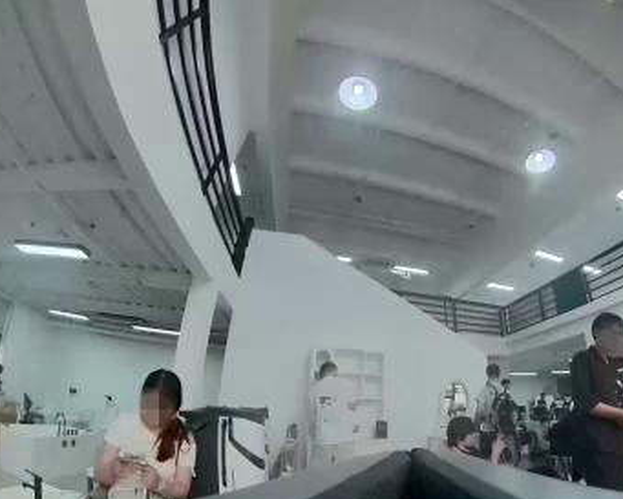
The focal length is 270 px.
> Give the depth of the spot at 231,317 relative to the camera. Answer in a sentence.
From where the picture was taken, the spot at 231,317 is about 13.7 feet away.
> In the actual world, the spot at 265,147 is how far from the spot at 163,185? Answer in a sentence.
The direct distance between the spot at 265,147 and the spot at 163,185 works out to 10.4 feet.
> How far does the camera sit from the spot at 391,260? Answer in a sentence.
Relative to the camera, the spot at 391,260 sits at a depth of 27.1 feet.
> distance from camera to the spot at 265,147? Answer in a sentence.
The spot at 265,147 lies at roughly 16.2 feet from the camera.
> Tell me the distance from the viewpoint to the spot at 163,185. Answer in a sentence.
The spot at 163,185 sits 6.6 feet from the camera.
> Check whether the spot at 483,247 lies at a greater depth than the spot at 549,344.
yep
